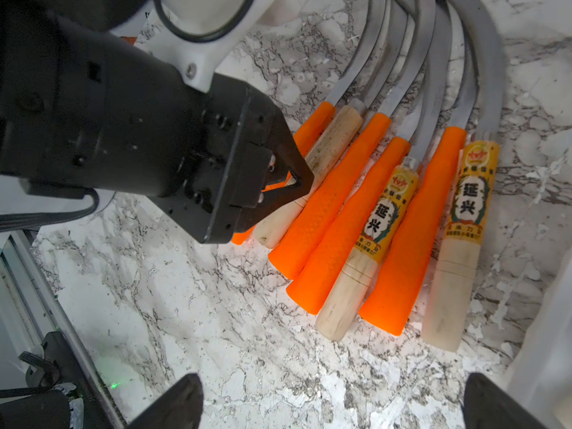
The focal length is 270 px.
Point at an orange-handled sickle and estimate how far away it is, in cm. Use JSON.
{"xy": [309, 290], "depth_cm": 21.0}
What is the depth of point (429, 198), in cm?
19.2
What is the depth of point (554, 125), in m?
0.180
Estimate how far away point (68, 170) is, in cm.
8.8
